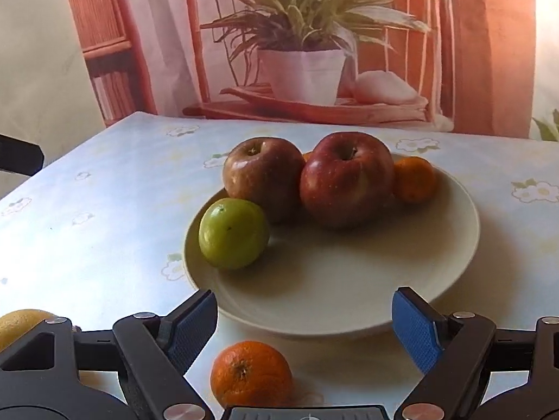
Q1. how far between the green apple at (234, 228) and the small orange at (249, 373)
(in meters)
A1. 0.100 m

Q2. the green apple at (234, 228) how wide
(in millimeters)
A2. 45 mm

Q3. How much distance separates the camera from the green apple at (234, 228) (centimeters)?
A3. 24.6 cm

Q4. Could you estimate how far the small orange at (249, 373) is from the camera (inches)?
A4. 6.5 in

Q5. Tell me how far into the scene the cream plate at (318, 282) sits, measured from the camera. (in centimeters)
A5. 24.7 cm

